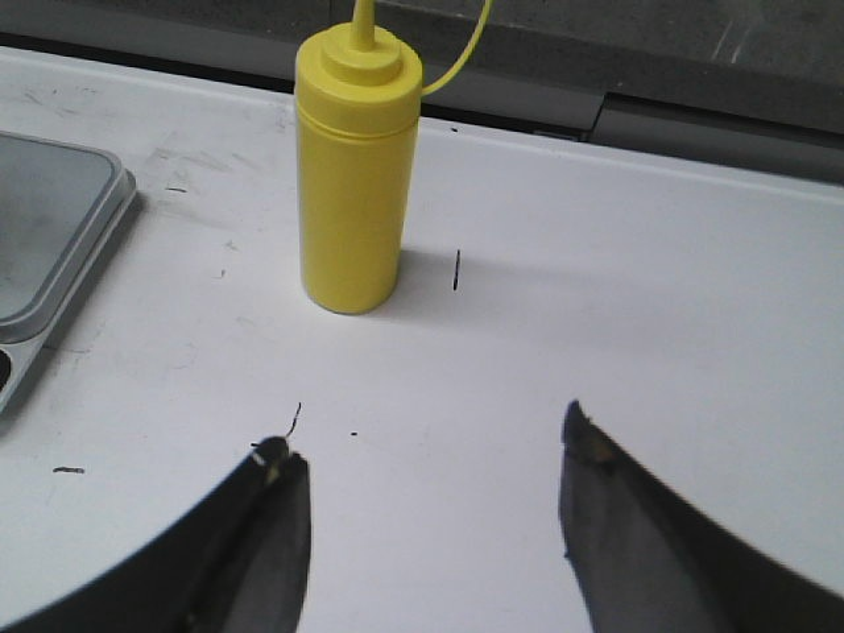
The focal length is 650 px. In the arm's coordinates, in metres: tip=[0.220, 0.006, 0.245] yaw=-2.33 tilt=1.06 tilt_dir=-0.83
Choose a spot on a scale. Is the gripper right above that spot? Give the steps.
Scale: pixel (66, 194)
Going straight down, the gripper lands: below the picture
Gap right in the picture ≈ -0.202 m
Gap up in the picture ≈ 0.261 m
Picture right, in the arm's axes = (cos(yaw), sin(yaw)) = (cos(-2.33), sin(-2.33)) = (-0.688, -0.725)
Picture up, in the arm's axes = (-sin(yaw), cos(yaw)) = (0.725, -0.688)
Move = gap right × picture right + gap up × picture up = -0.202 × (-0.688, -0.725) + 0.261 × (0.725, -0.688) = (0.328, -0.033) m
Goal = tip + move = (0.220, 0.006) + (0.328, -0.033) = (0.548, -0.027) m
Length of the move = √(0.328² + (-0.033)²) = 0.330 m
Lined up (within 0.02 m)? 0.330 ≥ 0.02, so no
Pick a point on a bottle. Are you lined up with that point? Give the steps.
Bottle: pixel (359, 75)
Going straight down, the gripper lands: below the picture
Gap right in the picture ≈ -0.023 m
Gap up in the picture ≈ 0.214 m
Picture right, in the arm's axes = (cos(yaw), sin(yaw)) = (cos(-2.33), sin(-2.33)) = (-0.688, -0.725)
Picture up, in the arm's axes = (-sin(yaw), cos(yaw)) = (0.725, -0.688)
Move = gap right × picture right + gap up × picture up = -0.023 × (-0.688, -0.725) + 0.214 × (0.725, -0.688) = (0.171, -0.131) m
Goal = tip + move = (0.220, 0.006) + (0.171, -0.131) = (0.391, -0.125) m
Length of the move = √(0.171² + (-0.131)²) = 0.215 m
Lined up (within 0.02 m)? 0.215 ≥ 0.02, so no
